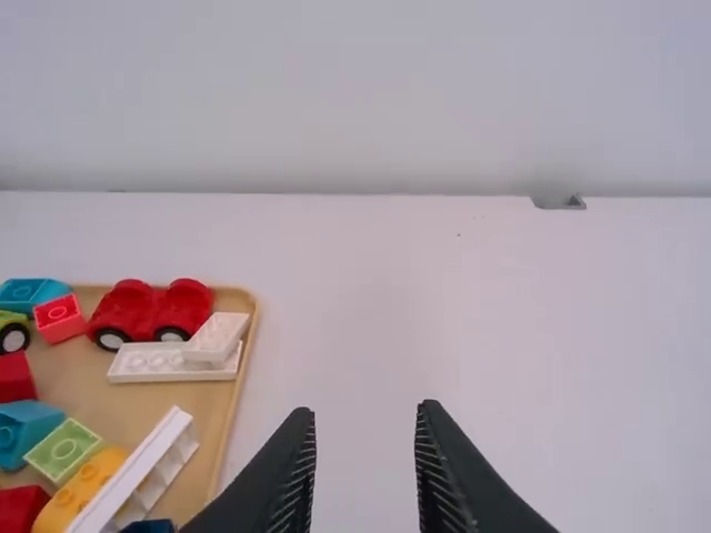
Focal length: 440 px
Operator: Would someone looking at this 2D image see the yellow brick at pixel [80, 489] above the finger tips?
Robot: No.
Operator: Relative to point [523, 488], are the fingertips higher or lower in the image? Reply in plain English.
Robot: The fingertips are higher in the image.
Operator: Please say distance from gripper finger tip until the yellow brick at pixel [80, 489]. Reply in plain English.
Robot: Measured at the fingertips, my distance to the yellow brick at pixel [80, 489] is 25.0 cm.
